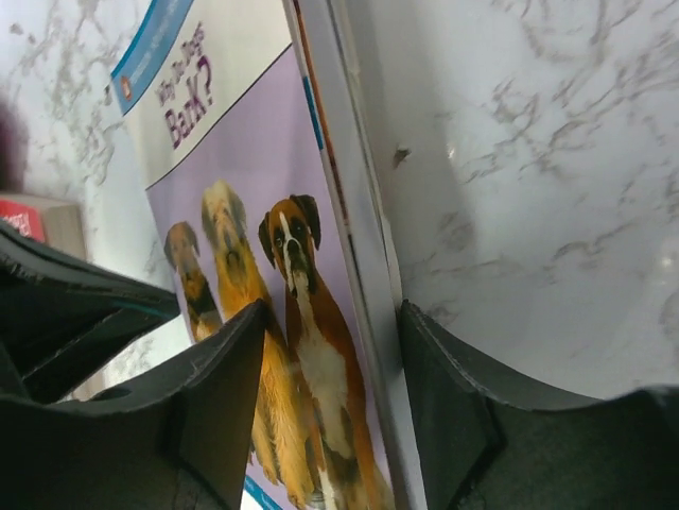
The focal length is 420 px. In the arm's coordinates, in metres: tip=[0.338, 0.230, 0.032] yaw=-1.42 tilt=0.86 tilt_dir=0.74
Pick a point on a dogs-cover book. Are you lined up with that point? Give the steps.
Dogs-cover book: at (208, 85)
Going straight down, the gripper lands at: (332, 313)
Offset right in the picture ≈ -0.053 m
Offset up in the picture ≈ 0.083 m
Picture right, in the arm's axes = (cos(yaw), sin(yaw)) = (cos(-1.42), sin(-1.42)) = (0.150, -0.989)
Picture up, in the arm's axes = (-sin(yaw), cos(yaw)) = (0.989, 0.150)
Move = offset right * picture right + offset up * picture up = -0.053 * (0.150, -0.989) + 0.083 * (0.989, 0.150) = (0.074, 0.065) m
Goal = tip + move = (0.338, 0.230) + (0.074, 0.065) = (0.412, 0.295) m
Length of the move = sqrt(0.074^2 + 0.065^2) = 0.098 m
Lined up (within 0.02 m)? 0.098 >= 0.02, so no
